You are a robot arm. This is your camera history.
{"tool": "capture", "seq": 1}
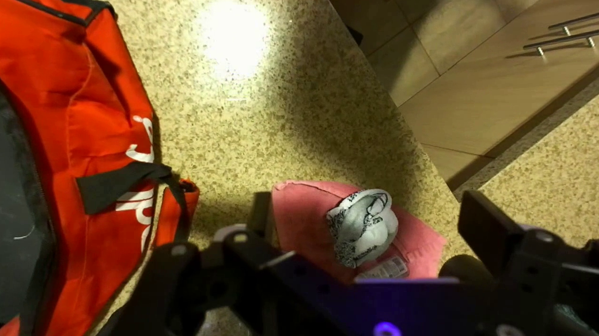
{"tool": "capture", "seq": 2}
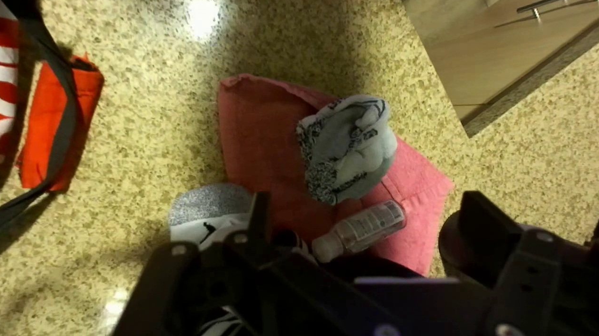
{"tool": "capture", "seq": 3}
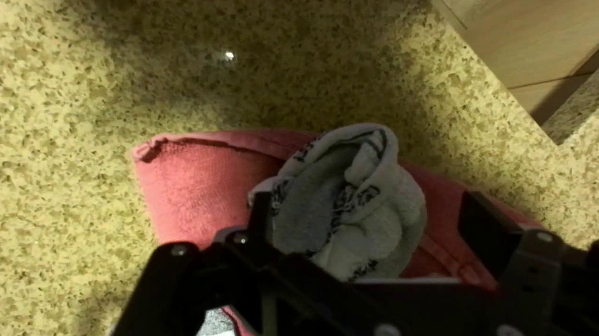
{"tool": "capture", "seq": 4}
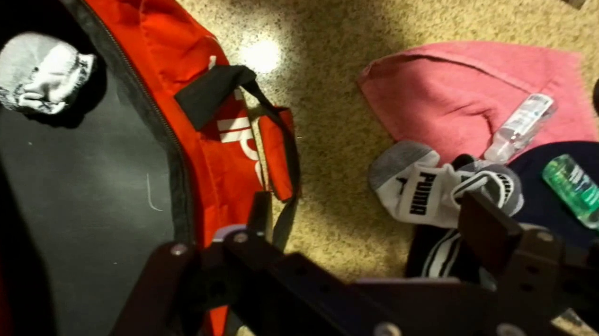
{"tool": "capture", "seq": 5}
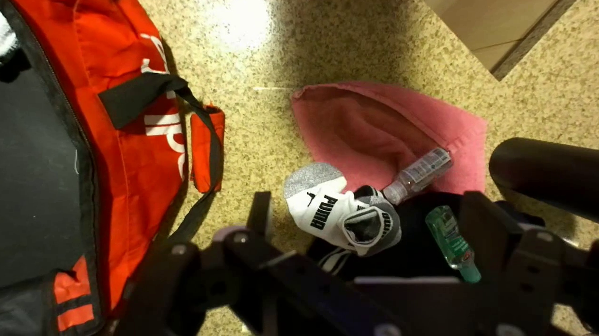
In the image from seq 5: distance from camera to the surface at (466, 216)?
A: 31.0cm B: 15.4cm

B

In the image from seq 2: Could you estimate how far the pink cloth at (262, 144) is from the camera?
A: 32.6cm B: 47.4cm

A

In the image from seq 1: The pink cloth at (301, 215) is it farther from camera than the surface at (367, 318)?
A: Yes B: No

A

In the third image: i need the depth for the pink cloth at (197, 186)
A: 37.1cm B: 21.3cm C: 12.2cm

B

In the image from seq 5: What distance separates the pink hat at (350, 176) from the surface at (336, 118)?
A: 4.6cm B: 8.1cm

B

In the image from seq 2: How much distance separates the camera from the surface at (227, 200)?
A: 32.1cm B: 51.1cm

A

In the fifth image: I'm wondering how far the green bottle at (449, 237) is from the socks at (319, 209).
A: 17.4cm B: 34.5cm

A

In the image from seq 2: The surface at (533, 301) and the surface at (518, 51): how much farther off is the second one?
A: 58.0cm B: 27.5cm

A

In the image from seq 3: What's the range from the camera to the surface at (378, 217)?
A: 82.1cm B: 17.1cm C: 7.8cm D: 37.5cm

B

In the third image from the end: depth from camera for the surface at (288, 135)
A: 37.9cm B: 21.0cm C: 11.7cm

B

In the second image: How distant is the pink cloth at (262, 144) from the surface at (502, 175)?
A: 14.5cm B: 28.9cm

B

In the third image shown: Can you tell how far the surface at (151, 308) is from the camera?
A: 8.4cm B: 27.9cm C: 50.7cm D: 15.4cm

A

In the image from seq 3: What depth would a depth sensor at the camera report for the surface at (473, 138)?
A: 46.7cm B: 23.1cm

B

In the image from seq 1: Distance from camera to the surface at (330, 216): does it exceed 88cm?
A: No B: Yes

A

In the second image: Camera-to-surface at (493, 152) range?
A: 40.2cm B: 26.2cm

A

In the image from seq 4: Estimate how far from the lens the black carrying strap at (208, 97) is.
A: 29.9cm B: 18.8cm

A

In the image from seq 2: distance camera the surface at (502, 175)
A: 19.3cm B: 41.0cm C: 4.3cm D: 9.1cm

B

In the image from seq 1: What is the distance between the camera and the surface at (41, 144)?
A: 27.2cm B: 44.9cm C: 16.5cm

A

